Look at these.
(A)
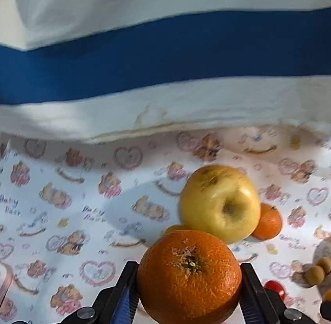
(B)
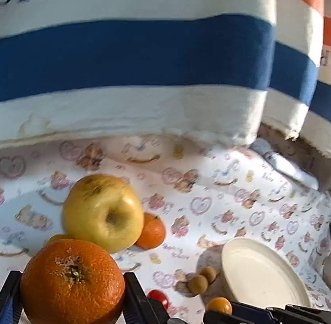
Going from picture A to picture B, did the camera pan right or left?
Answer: right
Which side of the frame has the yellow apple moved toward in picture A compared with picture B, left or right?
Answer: right
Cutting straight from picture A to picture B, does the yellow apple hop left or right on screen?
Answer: left
